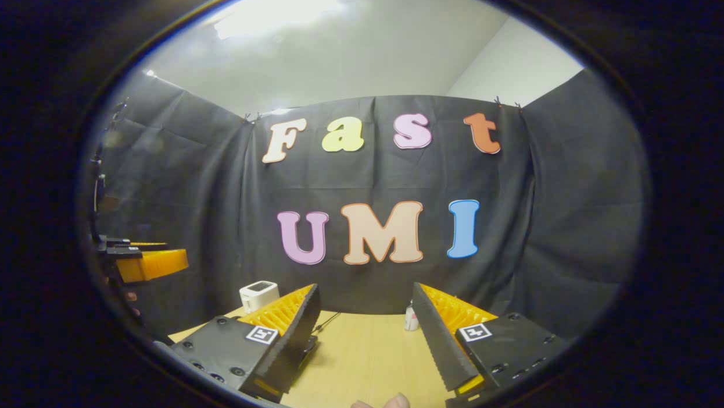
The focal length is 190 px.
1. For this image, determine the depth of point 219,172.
Around 0.811 m.
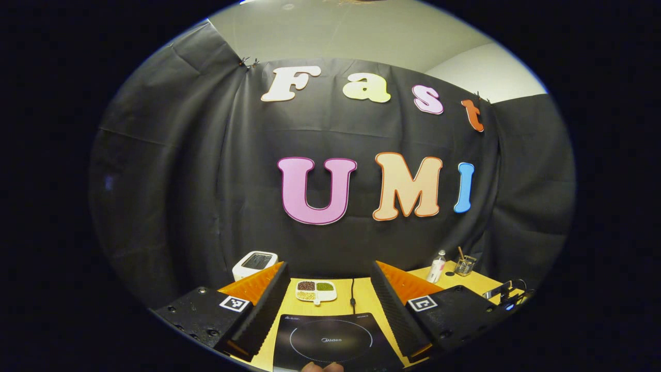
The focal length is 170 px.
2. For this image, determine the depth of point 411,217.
Around 0.678 m.
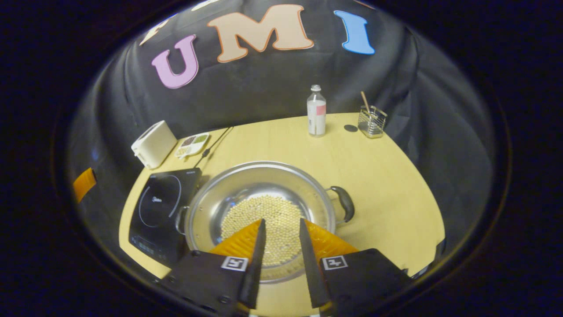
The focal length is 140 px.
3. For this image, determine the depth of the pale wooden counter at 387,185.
Around 0.288 m.
